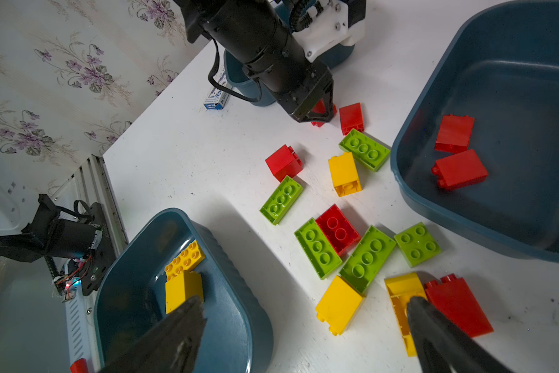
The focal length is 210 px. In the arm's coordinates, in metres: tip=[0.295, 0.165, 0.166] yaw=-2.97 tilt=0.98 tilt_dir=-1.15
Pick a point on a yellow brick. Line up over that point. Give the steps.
Yellow brick: pixel (400, 293)
Going straight down, the gripper lands at: (348, 302)
Error right in the picture ≈ 0.048 m
Error up in the picture ≈ 0.007 m
Picture right, in the arm's axes = (cos(yaw), sin(yaw)) = (cos(-2.97), sin(-2.97)) = (-0.985, -0.171)
Picture up, in the arm's axes = (-sin(yaw), cos(yaw)) = (0.171, -0.985)
Move = error right × picture right + error up × picture up = 0.048 × (-0.985, -0.171) + 0.007 × (0.171, -0.985) = (-0.046, -0.015) m
Goal = tip + move = (0.295, 0.165) + (-0.046, -0.015) = (0.249, 0.150) m
Distance to move = √((-0.046)² + (-0.015)²) = 0.048 m
Lined up already (within 0.02 m)? 0.048 ≥ 0.02, so no
